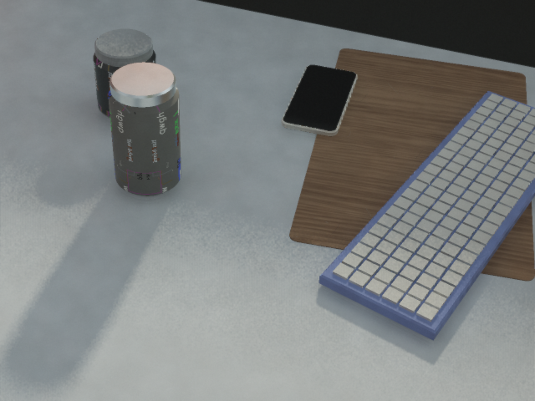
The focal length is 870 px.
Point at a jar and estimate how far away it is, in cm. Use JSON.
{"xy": [145, 129], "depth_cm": 92.3}
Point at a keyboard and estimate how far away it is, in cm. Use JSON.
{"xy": [443, 220], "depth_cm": 95.3}
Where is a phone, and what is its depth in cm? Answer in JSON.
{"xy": [319, 100], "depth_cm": 113.8}
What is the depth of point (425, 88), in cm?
118.8
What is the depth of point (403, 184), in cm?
100.6
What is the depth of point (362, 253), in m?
0.91
